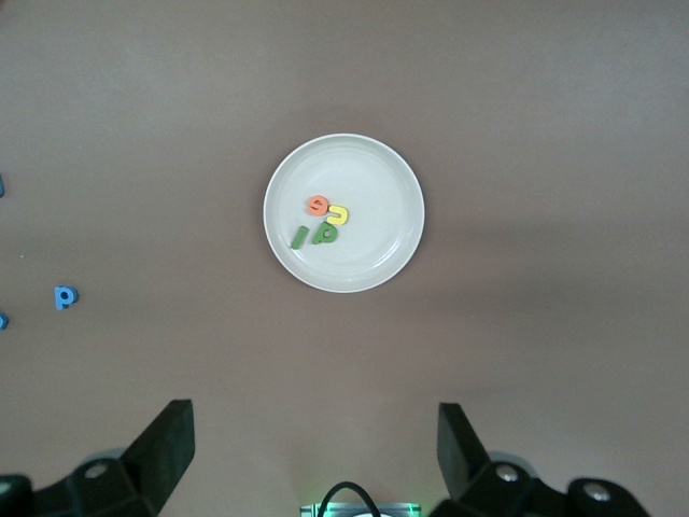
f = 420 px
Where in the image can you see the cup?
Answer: No cup in view, so I can't say.
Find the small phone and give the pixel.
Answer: I don't see a small phone.
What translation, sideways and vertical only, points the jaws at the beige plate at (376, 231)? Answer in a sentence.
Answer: Move 5.2cm right and 5.3cm up.
